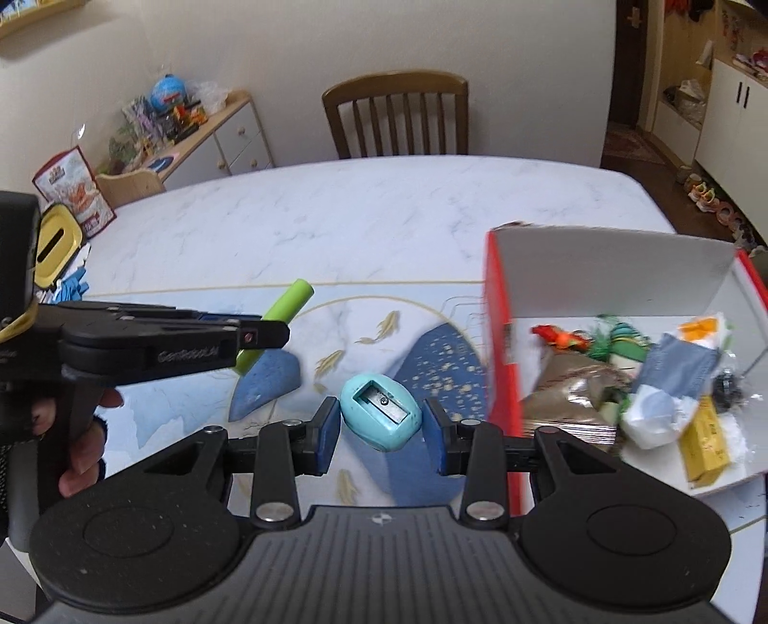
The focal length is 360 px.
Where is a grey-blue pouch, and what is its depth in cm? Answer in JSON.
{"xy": [677, 369], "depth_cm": 19.5}
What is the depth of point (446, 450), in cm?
9.2
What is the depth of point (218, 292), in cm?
43.3
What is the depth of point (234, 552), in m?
0.044
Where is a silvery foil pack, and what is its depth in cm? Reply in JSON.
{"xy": [571, 393], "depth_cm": 22.8}
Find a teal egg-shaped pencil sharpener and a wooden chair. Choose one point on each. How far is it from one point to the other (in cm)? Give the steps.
Teal egg-shaped pencil sharpener: at (381, 414), depth: about 13.4 cm
Wooden chair: at (398, 83), depth: about 92.1 cm
Difference in the image plane: about 75.7 cm
Depth difference = 92.1 - 13.4 = 78.7 cm
Total distance = sqrt(difference in the image plane^2 + depth difference^2) = sqrt(75.7^2 + 78.7^2) = 109.2 cm
